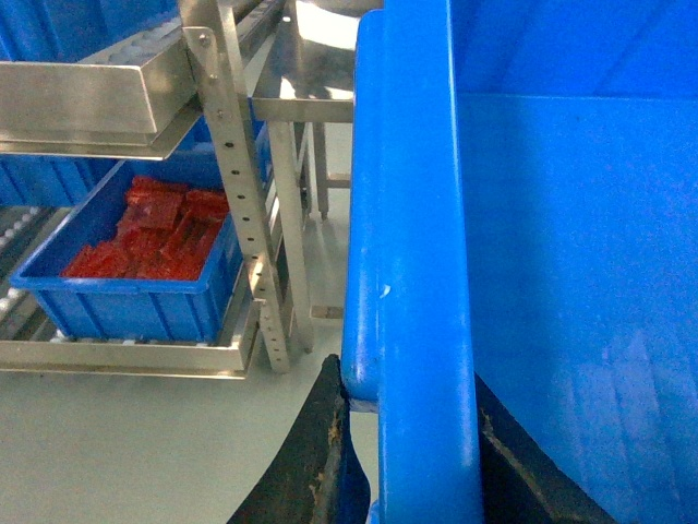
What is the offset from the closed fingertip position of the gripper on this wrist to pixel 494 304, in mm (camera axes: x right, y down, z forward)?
(65, -6, 138)

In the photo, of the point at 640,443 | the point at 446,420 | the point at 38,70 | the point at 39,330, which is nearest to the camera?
the point at 446,420

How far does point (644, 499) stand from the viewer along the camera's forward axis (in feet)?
0.690

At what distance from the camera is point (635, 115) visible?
278 mm

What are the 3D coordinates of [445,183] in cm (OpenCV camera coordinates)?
(1.6, -1.6, 7.9)

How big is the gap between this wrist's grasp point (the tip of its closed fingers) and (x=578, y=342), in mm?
167

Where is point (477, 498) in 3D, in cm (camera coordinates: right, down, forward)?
(1.8, 3.4, 6.6)

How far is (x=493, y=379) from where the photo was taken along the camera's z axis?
212mm

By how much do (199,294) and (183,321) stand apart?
0.264ft

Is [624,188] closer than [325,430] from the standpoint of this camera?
No

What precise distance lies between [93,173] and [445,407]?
125.5cm

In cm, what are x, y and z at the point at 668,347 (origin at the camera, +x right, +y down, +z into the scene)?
(16.4, 3.9, 23.2)

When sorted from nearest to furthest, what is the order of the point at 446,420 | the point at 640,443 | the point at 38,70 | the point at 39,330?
the point at 446,420 → the point at 640,443 → the point at 38,70 → the point at 39,330

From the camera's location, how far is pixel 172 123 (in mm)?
503

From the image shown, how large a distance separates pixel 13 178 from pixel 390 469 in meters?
1.324

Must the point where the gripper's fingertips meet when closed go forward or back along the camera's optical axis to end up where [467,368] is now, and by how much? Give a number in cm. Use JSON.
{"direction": "back", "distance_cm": 3.0}

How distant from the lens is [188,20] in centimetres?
48.6

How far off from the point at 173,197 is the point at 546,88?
0.929 meters

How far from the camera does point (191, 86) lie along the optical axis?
0.532 meters

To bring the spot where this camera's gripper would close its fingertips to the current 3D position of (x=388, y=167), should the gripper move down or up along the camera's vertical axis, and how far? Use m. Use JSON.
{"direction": "up", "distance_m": 0.042}

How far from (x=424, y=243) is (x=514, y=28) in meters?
0.231

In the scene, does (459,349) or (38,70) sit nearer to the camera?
(459,349)

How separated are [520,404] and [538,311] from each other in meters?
0.052

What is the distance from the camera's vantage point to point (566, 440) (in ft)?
0.691

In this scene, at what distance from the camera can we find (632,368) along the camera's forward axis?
22.4 cm

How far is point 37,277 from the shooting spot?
0.784 meters

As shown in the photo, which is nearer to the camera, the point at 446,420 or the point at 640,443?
the point at 446,420
